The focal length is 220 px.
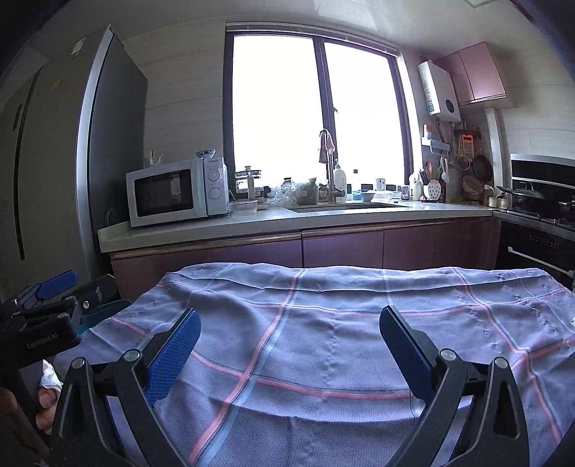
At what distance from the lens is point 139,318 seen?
291mm

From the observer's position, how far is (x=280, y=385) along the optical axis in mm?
188

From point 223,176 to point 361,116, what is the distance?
1.23m

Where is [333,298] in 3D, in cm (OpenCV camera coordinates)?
(7.4, 8.2, 35.5)

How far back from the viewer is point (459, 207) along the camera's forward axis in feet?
3.66

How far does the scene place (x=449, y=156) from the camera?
1.39 meters

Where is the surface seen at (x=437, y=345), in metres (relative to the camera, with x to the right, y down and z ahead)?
(0.184, 0.119, 0.207)

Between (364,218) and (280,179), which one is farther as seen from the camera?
(280,179)

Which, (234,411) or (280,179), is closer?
(234,411)

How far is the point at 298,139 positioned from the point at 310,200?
0.48 meters

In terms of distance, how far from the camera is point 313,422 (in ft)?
0.46

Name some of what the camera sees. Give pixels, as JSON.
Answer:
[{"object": "crumpled white tissue", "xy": [50, 377]}, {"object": "fridge", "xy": [54, 162]}]

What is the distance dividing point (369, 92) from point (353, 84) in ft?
0.49

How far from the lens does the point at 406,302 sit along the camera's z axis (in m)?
0.31

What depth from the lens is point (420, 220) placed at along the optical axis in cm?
86.4

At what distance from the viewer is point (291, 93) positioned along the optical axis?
126.1cm

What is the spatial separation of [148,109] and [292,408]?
1.57 meters

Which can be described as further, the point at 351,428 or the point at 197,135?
the point at 197,135
